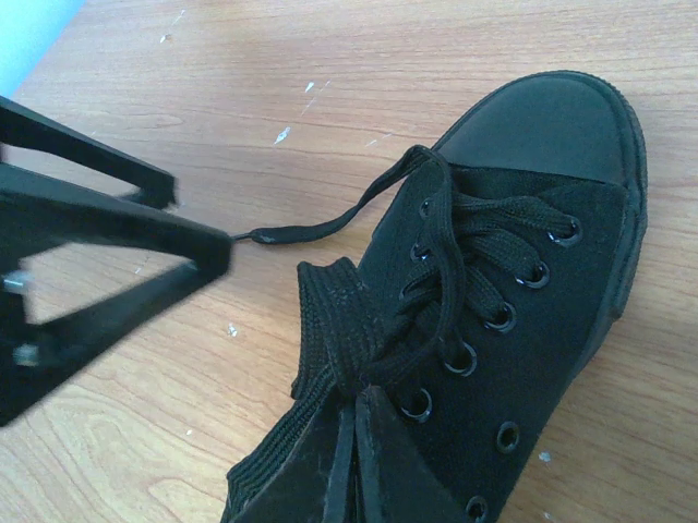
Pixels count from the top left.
Operator: What depth would a depth sensor at the camera report for the surface at (520,495), in inches?
Robot: approximately 5.4 inches
Operator: What depth would a depth sensor at the camera report for the surface at (101,210), in inches?
Robot: approximately 4.2 inches
Operator: What depth would a depth sensor at the camera report for the surface at (432,300), in inches?
Robot: approximately 4.8 inches
Operator: What depth would a depth sensor at the camera report for the surface at (148,377), in inches?
Robot: approximately 8.7 inches
Operator: What depth would a depth sensor at the camera report for the surface at (266,154), in inches?
Robot: approximately 10.2 inches
Operator: What depth would a depth sensor at the camera report for the surface at (617,250), in inches?
Robot: approximately 5.0 inches
Operator: What's the depth to the surface at (237,234), in inches?
Robot: approximately 9.4 inches
Operator: Based on this photo, what's the distance between the surface at (148,377) and the surface at (432,300), in inches?
Robot: approximately 6.7 inches
